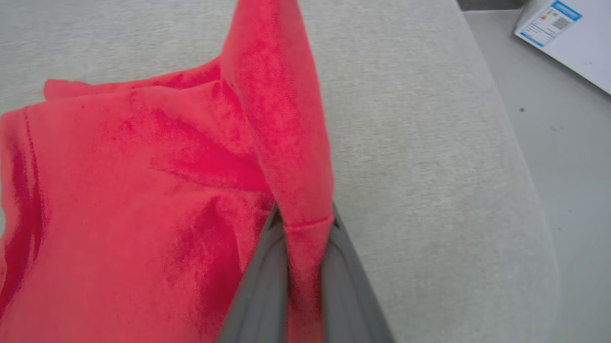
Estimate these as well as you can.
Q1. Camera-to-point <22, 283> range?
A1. around 0.144 m

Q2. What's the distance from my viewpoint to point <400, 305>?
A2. around 0.163 m

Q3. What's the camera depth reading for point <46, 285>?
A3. around 0.143 m

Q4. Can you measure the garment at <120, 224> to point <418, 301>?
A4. around 0.192 m

